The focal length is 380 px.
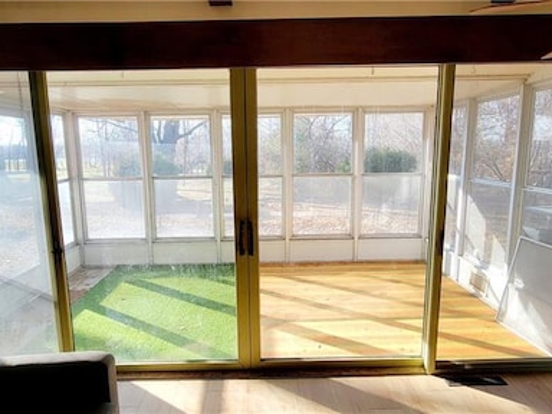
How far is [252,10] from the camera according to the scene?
2.03 meters

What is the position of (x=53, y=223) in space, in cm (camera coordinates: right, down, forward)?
(-141, 10, 232)

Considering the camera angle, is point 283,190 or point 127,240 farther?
point 283,190

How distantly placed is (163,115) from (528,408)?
113 inches

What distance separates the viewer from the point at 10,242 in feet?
7.70

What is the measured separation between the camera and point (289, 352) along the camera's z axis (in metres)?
2.72

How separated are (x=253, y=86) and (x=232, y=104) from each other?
163 mm

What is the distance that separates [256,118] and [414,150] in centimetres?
318

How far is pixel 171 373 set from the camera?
2501 millimetres

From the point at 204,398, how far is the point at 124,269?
1.08 metres

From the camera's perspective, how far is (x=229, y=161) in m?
2.39

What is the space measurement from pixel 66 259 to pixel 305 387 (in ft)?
5.84

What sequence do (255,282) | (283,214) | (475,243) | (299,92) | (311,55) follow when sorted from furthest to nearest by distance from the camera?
1. (283,214)
2. (299,92)
3. (475,243)
4. (255,282)
5. (311,55)

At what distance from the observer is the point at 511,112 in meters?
3.17

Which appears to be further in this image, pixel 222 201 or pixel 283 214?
pixel 283 214

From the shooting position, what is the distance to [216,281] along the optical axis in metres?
2.61

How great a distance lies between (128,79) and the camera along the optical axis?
2334 millimetres

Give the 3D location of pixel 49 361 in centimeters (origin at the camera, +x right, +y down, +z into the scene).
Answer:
(-99, 67, 160)

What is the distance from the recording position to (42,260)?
2.37m

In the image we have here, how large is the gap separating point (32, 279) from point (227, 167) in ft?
4.87

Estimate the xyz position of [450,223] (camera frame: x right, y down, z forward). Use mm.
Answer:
(1609, 153, 3563)

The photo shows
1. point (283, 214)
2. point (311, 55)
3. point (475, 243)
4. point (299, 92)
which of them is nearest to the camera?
point (311, 55)

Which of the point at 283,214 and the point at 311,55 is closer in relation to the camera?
the point at 311,55
